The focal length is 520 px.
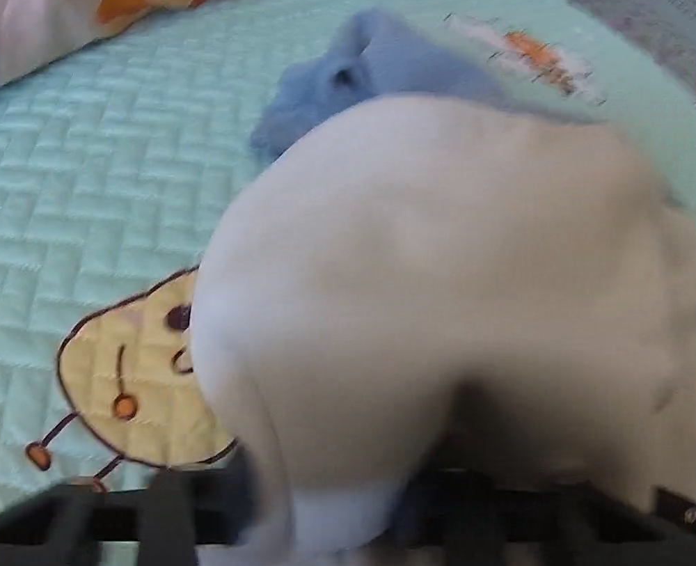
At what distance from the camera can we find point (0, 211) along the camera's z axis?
7.45 inches

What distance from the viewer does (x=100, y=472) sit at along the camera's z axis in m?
0.142

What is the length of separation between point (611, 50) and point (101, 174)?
26.51 inches

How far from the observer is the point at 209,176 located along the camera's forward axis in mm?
238

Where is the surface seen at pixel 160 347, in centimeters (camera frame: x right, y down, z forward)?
(-6.7, 2.3, 17.6)

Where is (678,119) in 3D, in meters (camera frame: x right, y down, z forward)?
(0.415, -0.212, 0.532)

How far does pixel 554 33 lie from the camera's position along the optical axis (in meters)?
0.550

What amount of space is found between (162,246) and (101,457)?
92mm

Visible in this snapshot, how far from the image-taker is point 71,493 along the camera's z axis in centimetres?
7.9

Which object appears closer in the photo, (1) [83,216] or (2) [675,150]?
(1) [83,216]

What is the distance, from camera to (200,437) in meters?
0.161

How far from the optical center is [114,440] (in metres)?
0.150

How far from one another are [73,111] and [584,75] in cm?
49.2

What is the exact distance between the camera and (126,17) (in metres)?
0.287

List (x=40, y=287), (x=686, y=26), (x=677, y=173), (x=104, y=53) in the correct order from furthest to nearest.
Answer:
(x=686, y=26) > (x=677, y=173) > (x=104, y=53) > (x=40, y=287)

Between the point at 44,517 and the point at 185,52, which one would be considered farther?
the point at 185,52

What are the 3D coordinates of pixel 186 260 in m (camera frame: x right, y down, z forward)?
(-0.065, -0.010, 0.204)

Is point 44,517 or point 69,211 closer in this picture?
point 44,517

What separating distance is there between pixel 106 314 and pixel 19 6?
0.587 ft

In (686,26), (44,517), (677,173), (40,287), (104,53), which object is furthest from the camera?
(686,26)

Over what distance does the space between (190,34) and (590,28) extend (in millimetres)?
599

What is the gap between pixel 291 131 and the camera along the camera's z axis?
0.252 metres

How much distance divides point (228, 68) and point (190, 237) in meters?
0.147
